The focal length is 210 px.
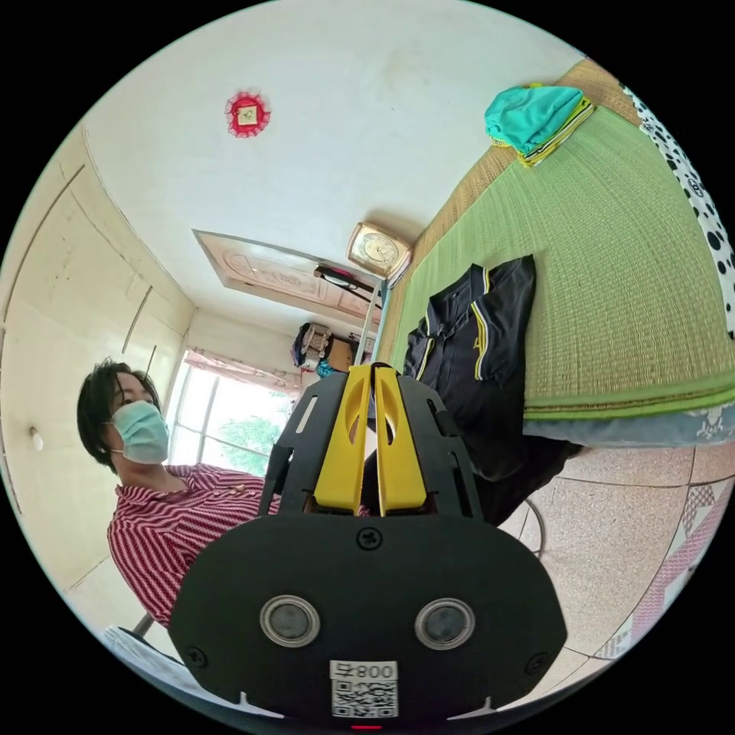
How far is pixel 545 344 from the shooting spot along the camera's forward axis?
240mm

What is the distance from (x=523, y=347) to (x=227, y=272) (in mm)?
2435

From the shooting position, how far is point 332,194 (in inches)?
31.60

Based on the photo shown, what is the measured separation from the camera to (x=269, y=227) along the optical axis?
1079 millimetres

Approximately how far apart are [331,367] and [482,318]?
7.148 ft

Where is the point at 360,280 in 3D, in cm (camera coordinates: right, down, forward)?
(-3.8, -65.0, 139.9)

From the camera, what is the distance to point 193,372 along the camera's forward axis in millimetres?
2738

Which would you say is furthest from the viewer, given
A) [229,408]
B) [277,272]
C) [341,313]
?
[229,408]

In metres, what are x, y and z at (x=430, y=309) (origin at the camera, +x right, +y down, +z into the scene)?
(0.198, -0.198, 0.618)

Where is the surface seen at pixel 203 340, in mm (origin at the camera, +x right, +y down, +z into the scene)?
(-2417, -512, 2628)

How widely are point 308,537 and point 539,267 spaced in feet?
1.462

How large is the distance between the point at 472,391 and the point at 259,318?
9.663ft

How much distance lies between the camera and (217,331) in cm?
270.2

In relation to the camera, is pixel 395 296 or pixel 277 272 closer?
pixel 395 296

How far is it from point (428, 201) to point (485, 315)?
745mm

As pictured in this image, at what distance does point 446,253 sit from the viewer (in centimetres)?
63.7

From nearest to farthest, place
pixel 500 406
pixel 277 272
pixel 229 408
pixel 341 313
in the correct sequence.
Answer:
pixel 500 406
pixel 277 272
pixel 341 313
pixel 229 408

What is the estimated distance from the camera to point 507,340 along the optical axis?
30.3 centimetres

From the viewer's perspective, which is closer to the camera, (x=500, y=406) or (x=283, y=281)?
(x=500, y=406)

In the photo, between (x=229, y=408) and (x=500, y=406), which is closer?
(x=500, y=406)

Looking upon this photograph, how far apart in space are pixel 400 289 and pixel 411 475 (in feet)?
3.717

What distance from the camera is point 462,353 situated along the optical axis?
1.414ft

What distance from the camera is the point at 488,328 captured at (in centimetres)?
36.0
